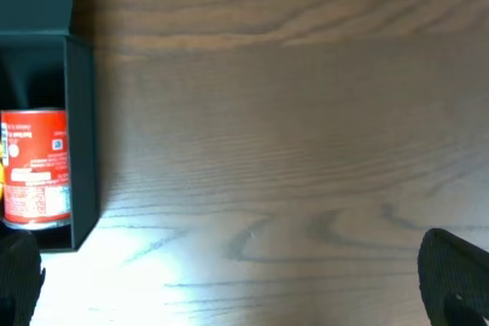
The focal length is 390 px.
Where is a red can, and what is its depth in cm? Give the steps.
Position in the image: (35, 141)
Edges: (35, 110), (37, 228)
Span in pixels = √((37 - 35)² + (228 - 110)²) = 118 px
Real span ≈ 10.0 cm
Distance = focal length × real span / span in pixels = 390 × 10.0 / 118 = 33.1 cm
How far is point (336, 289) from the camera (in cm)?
43.0
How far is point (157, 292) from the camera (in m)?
0.414
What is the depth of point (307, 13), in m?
0.408
